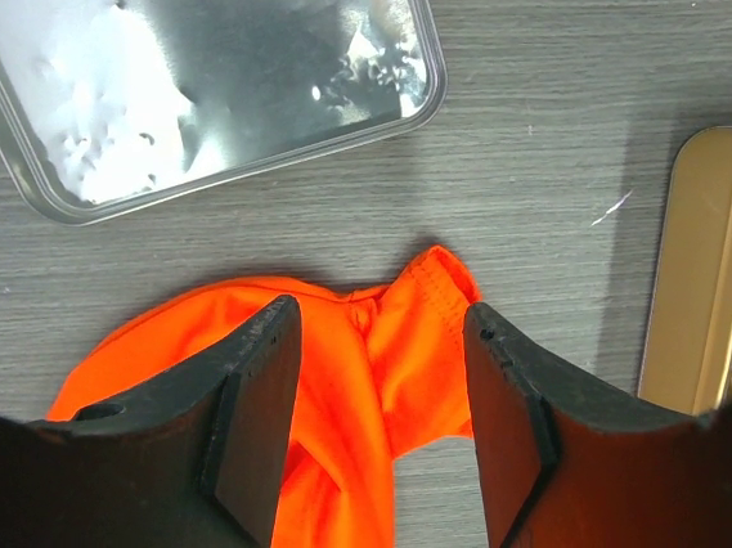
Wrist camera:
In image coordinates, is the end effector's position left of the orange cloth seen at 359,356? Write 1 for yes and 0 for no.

0

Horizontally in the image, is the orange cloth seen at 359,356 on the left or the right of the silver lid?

right

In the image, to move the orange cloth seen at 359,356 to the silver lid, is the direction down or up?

up

